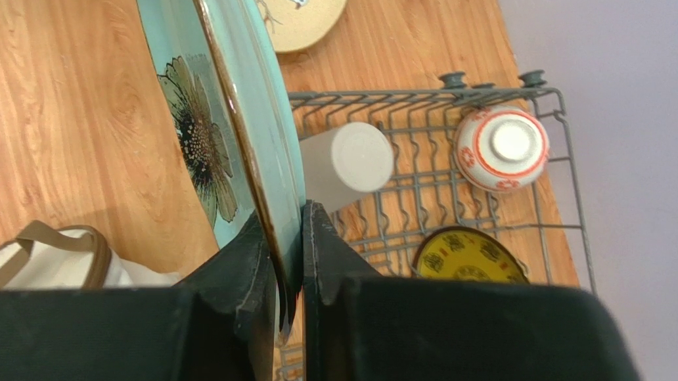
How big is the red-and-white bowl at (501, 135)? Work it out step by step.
Actual size ≈ 10.5 cm
Opposite edges: (502, 106), (502, 192)
Size in pixels = 192 - 106 = 86 px
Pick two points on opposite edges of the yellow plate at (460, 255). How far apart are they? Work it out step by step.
Actual size ≈ 10.7 cm
Opposite edges: (418, 250), (513, 256)
Size in pixels = √((513 - 418)² + (256 - 250)²) = 95 px
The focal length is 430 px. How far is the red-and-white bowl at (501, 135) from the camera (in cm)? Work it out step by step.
Depth = focal length × actual size / size in pixels = 430 × 10.5 / 86 = 52.5 cm
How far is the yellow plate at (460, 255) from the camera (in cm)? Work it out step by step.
Depth = focal length × actual size / size in pixels = 430 × 10.7 / 95 = 48.4 cm
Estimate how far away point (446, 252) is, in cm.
48.2
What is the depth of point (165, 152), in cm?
43.4
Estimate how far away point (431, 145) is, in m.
0.547
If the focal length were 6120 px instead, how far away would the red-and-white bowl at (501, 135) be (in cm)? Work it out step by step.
Depth = focal length × actual size / size in pixels = 6120 × 10.5 / 86 = 747.2 cm
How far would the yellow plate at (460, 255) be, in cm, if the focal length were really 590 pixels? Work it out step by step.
Depth = focal length × actual size / size in pixels = 590 × 10.7 / 95 = 66.5 cm
